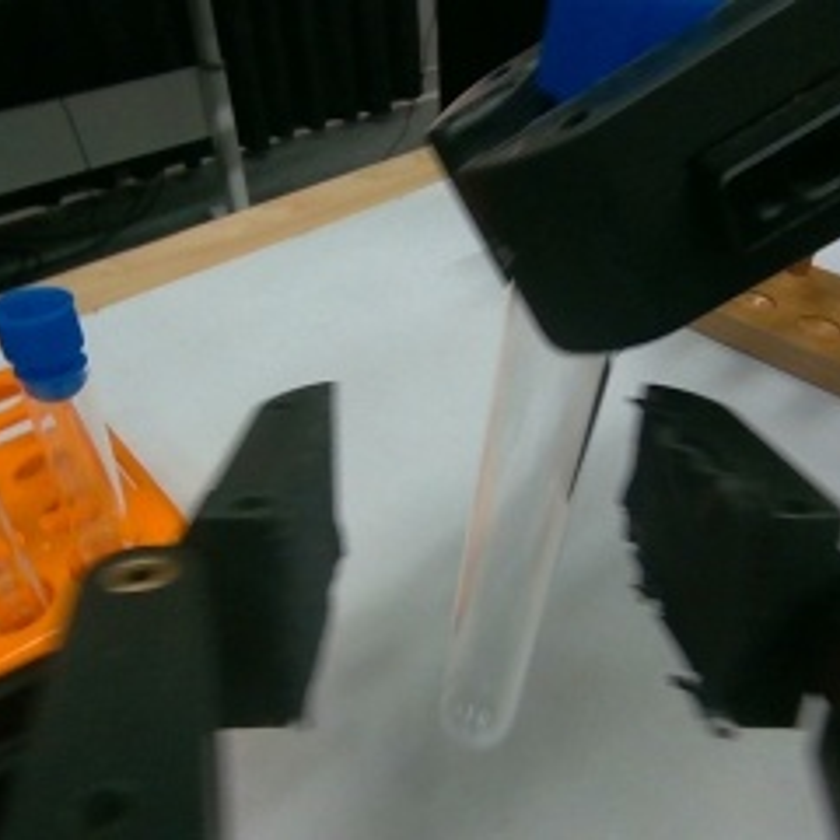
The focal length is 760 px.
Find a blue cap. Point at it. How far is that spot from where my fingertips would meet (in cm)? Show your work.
Where the fingertips would meet: pixel (486, 465), depth ≈ 11.2 cm
Blue cap: pixel (33, 313), depth ≈ 14.7 cm
Ahead = object depth - fingertip depth = 14.7 - 11.2 = 3.5 cm
Right of the fingertips ≈ -8.5 cm
Down from the fingertips ≈ -2.7 cm
Straight-line distance = √(ahead² + right² + down²) = √(3.5² + (-8.5)² + (-2.7)²) = 9.6 cm
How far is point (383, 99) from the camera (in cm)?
251.9
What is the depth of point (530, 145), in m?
0.069
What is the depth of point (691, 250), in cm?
7.0
